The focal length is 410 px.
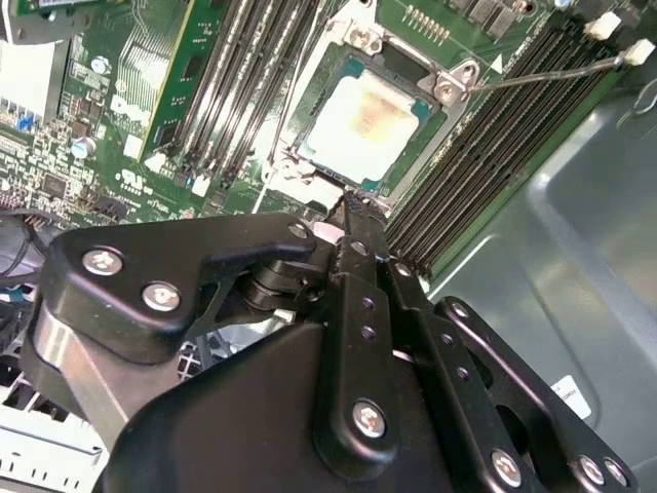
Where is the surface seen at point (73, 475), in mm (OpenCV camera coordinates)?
(-154, 140, 245)

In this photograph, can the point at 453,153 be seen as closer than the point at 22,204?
Yes

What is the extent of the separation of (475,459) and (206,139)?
0.184 m

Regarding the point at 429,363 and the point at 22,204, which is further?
the point at 22,204

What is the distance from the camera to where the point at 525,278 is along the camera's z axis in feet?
0.622

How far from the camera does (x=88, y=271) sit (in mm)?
66

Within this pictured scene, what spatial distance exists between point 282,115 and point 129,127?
0.261 ft

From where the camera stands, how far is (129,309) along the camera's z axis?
6.4 cm

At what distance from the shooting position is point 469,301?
0.718 feet

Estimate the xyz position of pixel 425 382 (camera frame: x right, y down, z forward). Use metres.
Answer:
(0.021, 0.029, 0.085)

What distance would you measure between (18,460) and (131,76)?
0.752ft

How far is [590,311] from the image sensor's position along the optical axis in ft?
0.501

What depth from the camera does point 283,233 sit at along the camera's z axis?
0.357 ft

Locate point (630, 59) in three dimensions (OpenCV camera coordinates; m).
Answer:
(0.124, -0.076, 0.164)

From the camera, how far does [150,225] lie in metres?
0.084

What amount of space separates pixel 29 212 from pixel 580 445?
0.862 feet

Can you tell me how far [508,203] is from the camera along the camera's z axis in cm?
22.1

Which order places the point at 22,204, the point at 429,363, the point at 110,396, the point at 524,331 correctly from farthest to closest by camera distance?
the point at 22,204 → the point at 524,331 → the point at 429,363 → the point at 110,396

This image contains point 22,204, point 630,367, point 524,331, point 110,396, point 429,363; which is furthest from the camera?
point 22,204

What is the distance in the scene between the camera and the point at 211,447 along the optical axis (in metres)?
0.054

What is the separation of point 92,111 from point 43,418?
0.551 feet

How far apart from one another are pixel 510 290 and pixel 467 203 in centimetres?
5.3

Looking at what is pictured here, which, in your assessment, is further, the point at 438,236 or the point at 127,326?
the point at 438,236
